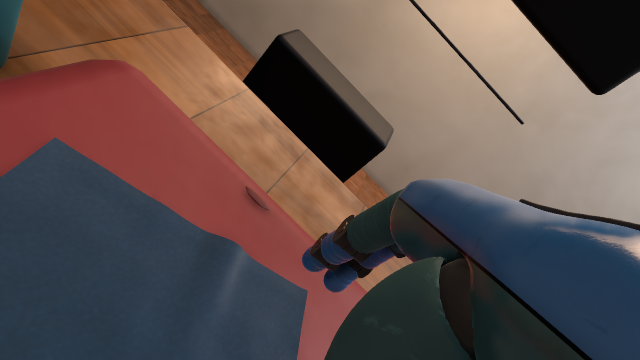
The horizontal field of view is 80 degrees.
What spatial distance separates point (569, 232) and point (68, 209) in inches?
9.23

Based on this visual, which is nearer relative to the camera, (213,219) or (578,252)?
(578,252)

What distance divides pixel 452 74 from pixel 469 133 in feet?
1.09

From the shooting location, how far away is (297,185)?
1.619ft

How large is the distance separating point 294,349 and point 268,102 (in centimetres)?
112.5

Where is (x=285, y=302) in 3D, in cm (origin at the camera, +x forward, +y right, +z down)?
(27.5, -2.5, 8.8)

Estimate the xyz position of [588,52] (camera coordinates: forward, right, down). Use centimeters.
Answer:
(83.5, 58.4, -27.7)

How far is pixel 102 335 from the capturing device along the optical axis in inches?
7.44

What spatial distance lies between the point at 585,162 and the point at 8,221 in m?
2.30

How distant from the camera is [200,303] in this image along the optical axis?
22.9cm

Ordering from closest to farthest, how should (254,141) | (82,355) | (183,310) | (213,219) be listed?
(82,355) → (183,310) → (213,219) → (254,141)

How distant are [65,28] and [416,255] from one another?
0.44 m

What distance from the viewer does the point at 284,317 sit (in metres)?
0.27

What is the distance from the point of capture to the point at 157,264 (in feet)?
0.75

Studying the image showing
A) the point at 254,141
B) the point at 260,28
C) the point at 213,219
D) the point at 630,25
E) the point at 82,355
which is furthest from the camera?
the point at 260,28

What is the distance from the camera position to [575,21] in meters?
0.82

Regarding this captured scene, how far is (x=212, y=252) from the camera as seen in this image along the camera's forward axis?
25.4 cm

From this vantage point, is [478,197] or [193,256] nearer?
[478,197]

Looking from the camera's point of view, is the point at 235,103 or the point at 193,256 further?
the point at 235,103

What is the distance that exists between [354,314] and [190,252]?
182 mm

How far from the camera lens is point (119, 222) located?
0.748 ft

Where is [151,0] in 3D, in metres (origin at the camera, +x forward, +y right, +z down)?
(0.517, -0.227, -0.242)

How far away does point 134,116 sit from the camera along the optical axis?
283 mm
